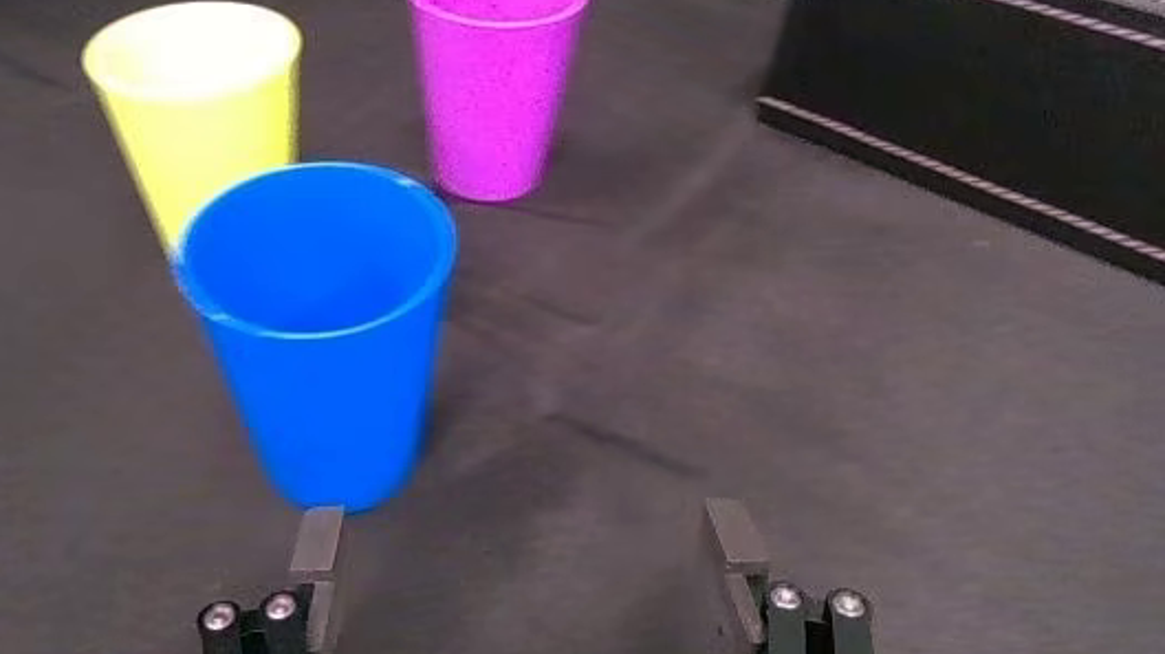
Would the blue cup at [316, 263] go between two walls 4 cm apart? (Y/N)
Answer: N.
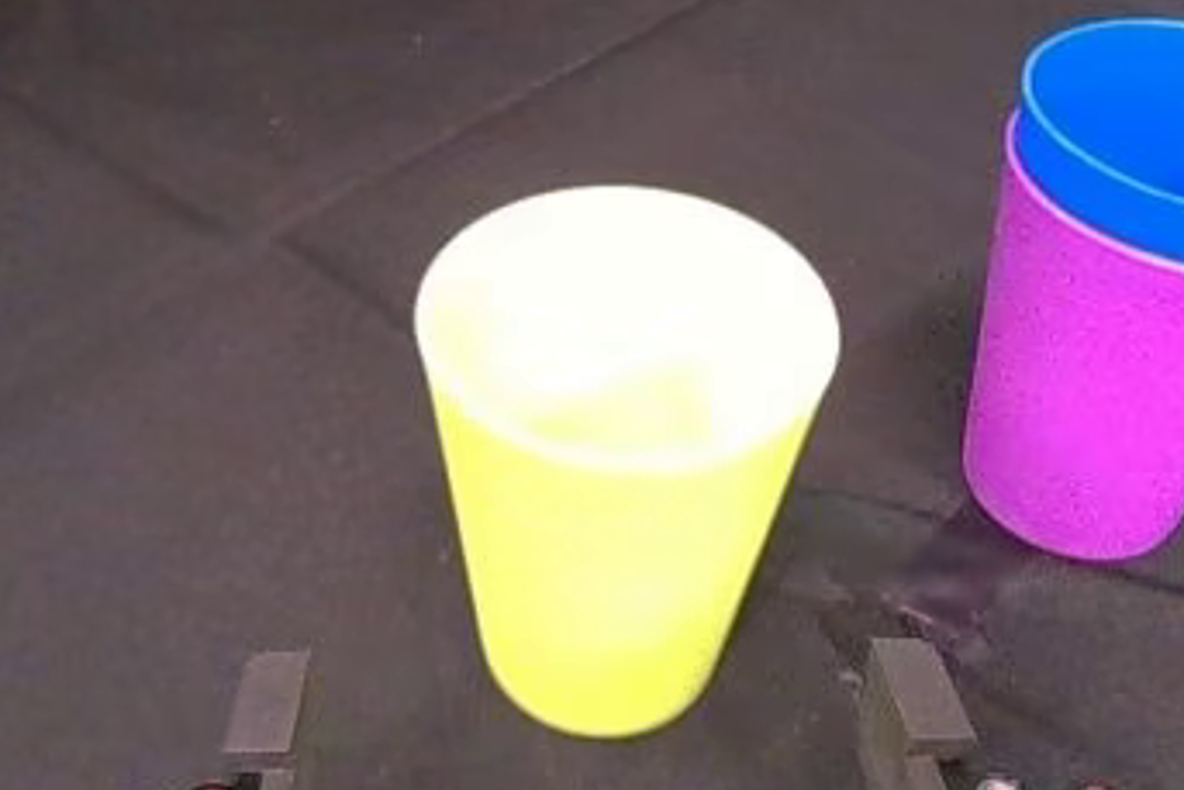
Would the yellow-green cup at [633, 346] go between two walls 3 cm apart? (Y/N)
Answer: N.
